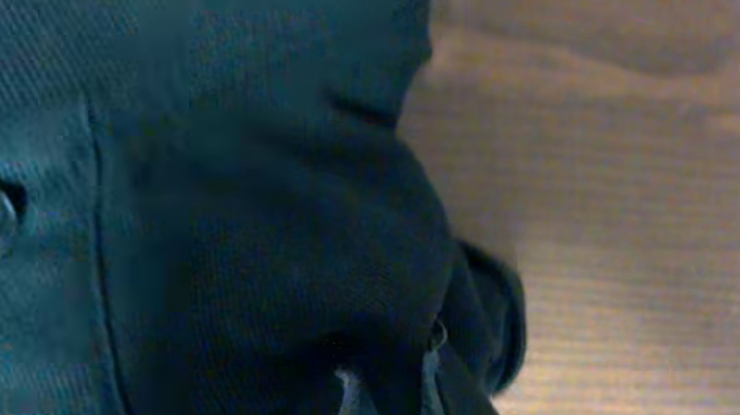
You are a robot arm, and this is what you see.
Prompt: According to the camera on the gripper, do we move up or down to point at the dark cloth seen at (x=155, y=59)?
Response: Up.

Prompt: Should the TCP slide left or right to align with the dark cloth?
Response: Left.

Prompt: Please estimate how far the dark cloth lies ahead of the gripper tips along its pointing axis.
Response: 27 millimetres.

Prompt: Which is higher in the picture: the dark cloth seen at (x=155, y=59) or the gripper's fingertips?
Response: The dark cloth seen at (x=155, y=59).

